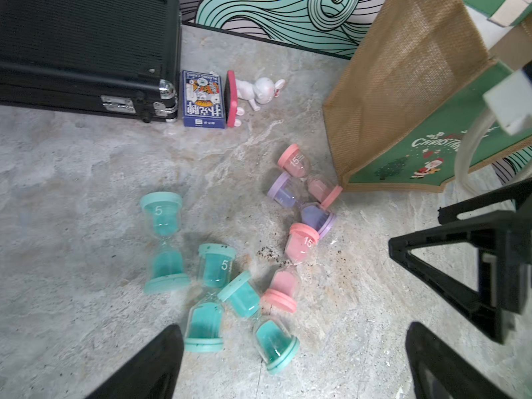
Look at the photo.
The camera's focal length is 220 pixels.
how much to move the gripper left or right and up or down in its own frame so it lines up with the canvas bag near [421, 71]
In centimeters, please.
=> 14.6 to the right; 9.9 up
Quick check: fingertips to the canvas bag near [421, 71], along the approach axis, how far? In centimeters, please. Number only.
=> 22.8
